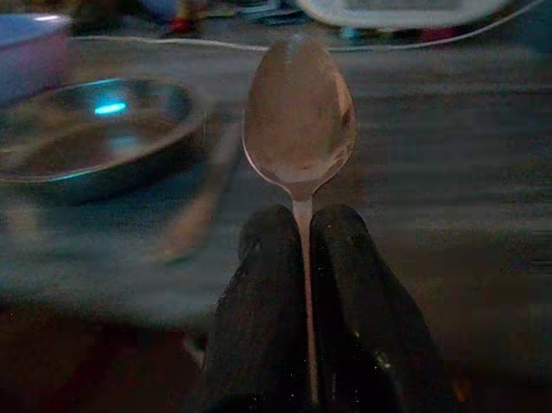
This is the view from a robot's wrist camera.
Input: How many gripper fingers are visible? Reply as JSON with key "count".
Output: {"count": 2}
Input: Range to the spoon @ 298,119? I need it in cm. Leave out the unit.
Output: 12.9
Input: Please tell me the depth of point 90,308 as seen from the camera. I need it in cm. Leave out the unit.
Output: 15.4
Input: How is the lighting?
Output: The scene is dimly lit.
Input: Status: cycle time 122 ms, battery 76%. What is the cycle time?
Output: 122 ms
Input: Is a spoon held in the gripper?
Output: Yes, a spoon is held in the gripper.
